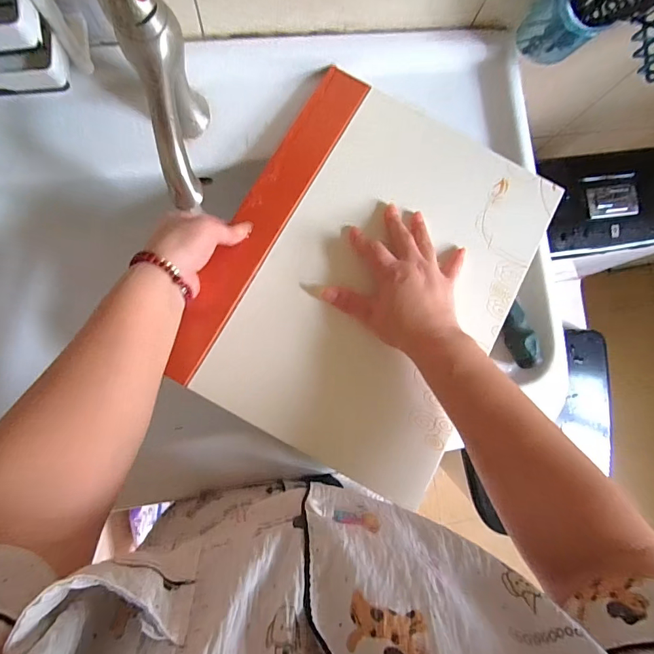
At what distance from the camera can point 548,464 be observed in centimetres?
28.0

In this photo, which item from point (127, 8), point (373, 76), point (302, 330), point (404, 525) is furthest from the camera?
point (373, 76)

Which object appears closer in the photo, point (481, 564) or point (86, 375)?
point (481, 564)

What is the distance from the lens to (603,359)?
35.76 inches

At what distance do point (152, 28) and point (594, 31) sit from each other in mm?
428

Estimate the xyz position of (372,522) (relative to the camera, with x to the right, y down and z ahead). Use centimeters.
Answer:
(2.9, 12.4, 25.3)

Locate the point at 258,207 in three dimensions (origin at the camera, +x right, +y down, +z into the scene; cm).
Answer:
(-7.1, -12.3, 41.4)

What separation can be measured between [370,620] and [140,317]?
0.808 ft

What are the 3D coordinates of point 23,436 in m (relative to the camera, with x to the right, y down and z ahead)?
(-0.180, 0.065, 0.234)

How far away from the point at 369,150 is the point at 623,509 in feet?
1.289

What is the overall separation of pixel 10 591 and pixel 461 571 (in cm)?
23.1

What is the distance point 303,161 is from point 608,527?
40.0cm

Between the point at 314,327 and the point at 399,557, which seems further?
the point at 314,327

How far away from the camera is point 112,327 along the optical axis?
290 millimetres

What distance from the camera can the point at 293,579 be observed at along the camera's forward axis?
20.4 centimetres

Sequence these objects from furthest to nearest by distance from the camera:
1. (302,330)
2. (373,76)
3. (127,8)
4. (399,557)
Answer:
(373,76) → (302,330) → (127,8) → (399,557)

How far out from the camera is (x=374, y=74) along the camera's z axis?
461 mm

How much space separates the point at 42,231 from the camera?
46.3 cm

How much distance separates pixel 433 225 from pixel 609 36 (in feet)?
1.360

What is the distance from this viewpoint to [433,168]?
45.4 centimetres

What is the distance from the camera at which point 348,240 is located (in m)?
0.413

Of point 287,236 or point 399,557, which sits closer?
point 399,557

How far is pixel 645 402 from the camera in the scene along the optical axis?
1584 mm
